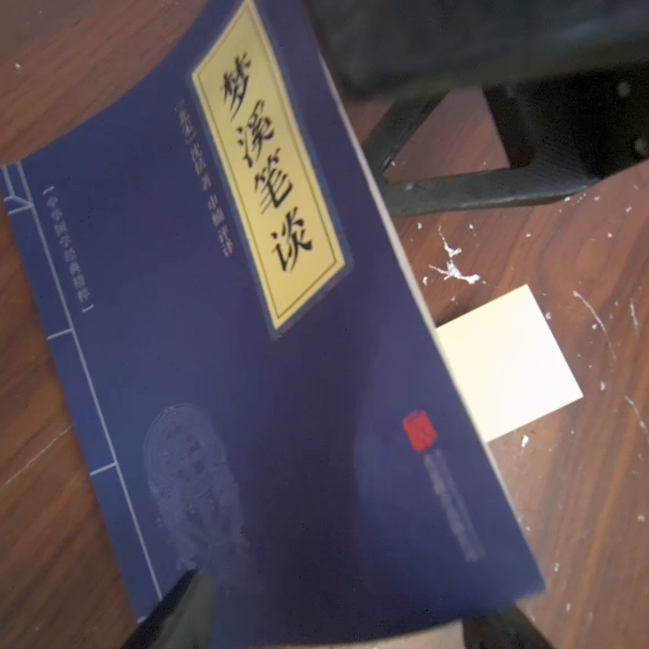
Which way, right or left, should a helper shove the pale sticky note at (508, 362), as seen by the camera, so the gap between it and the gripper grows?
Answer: right
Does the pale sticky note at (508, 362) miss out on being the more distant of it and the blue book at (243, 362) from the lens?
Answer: no
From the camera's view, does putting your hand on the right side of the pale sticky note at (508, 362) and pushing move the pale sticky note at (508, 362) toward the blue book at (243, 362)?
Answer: yes
